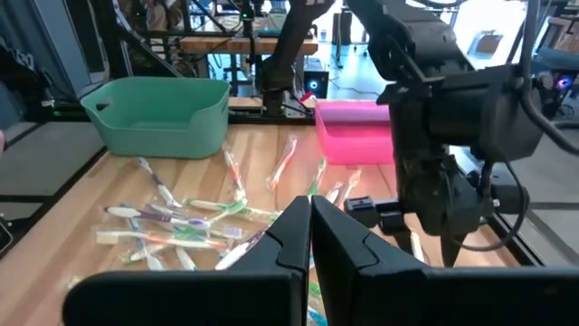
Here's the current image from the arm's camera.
Operator: How far into the scene is the spot at x=336, y=288, counting from the camera? [mm] Just the number.
Robot: 74
Operator: camera distance: the spot at x=206, y=23 less than the spot at x=442, y=110? Answer yes or no.
Robot: No.
Operator: Depth to the spot at x=218, y=215, please. [mm] Just the number.
Robot: 476
Operator: Which has the larger depth value, the spot at x=20, y=99 or the spot at x=223, y=68?
Robot: spot at x=223, y=68
Operator: Tell me the distance from the viewpoint to the spot at x=295, y=97. [mm] Just the number.
Robot: 791
